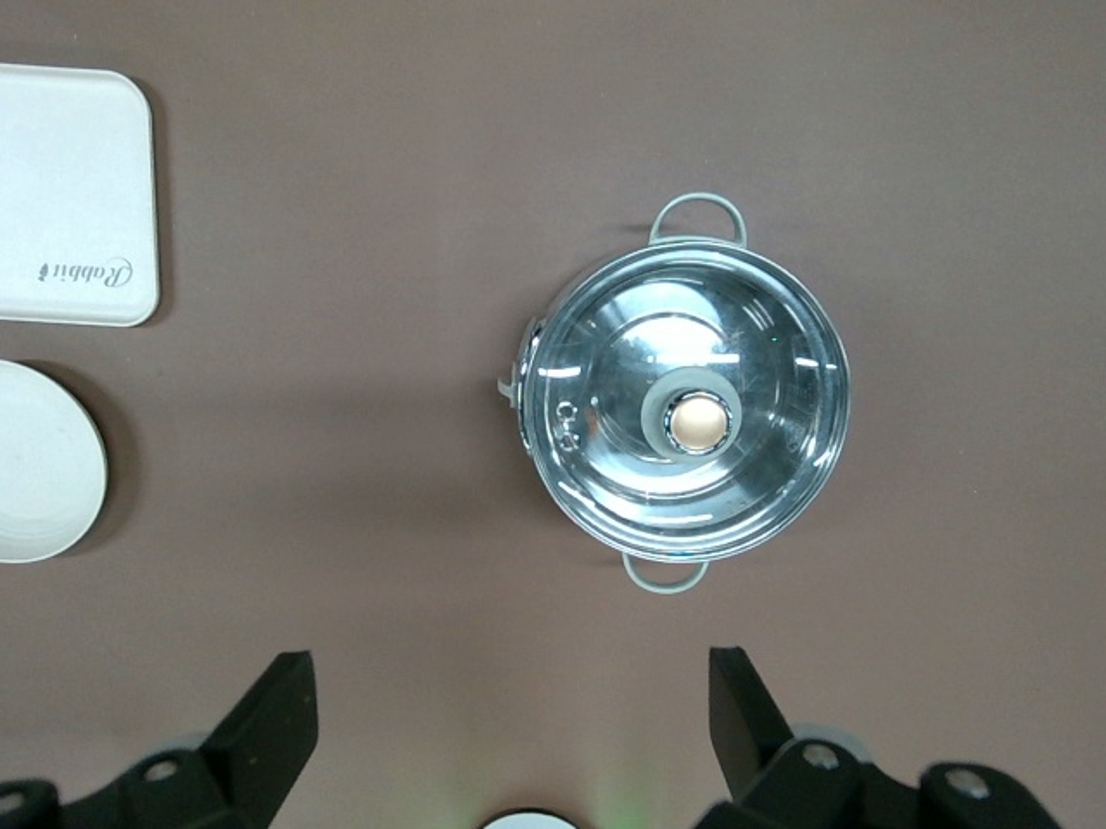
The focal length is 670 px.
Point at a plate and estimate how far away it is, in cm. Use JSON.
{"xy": [52, 448], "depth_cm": 63.3}
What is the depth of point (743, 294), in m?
0.524
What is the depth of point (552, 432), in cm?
51.7
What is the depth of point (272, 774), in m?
0.126
